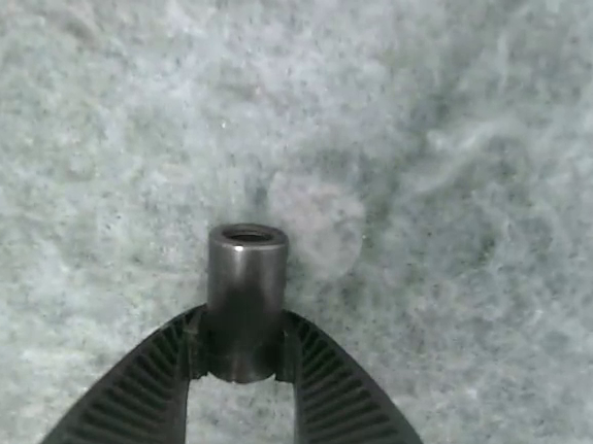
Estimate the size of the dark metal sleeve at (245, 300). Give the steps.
Real size ~ 4.1 cm
Edges: (242, 382), (249, 224)
Size in the image = sqrt((249 - 242)**2 + (382 - 224)**2) = 158 px
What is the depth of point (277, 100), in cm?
12.4
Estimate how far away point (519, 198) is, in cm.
12.9
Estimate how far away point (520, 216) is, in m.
0.129
